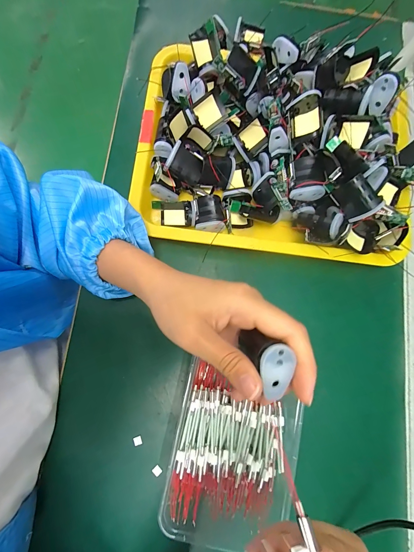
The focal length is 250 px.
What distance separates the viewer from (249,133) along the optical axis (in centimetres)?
31.7

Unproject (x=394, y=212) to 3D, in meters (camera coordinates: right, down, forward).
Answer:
(0.193, -0.063, 0.283)

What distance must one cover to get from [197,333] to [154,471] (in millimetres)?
201

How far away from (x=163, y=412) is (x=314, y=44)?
1.511ft

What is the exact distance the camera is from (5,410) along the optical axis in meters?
0.202

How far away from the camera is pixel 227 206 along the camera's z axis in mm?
319

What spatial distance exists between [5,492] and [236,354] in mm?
217

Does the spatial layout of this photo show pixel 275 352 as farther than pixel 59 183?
No

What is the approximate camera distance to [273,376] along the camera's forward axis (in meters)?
0.155

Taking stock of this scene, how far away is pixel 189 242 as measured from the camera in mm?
294

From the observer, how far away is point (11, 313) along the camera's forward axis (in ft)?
0.749

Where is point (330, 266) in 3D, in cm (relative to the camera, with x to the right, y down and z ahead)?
(15.7, -1.0, 33.9)

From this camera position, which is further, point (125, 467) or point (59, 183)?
point (125, 467)

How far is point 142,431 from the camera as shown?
26.6 centimetres

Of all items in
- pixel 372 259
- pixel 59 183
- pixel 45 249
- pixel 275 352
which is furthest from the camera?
pixel 372 259

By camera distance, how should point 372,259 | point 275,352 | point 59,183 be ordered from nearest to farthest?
1. point 275,352
2. point 59,183
3. point 372,259

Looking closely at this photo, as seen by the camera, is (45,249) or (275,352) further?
(45,249)

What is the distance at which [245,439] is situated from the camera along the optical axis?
0.808 feet

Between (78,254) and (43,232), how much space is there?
48mm

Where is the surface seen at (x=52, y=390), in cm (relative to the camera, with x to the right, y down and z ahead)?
(-16.1, 12.0, 24.6)

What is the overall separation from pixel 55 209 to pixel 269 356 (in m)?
0.217

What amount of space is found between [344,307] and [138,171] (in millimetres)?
310

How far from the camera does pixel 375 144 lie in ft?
0.943
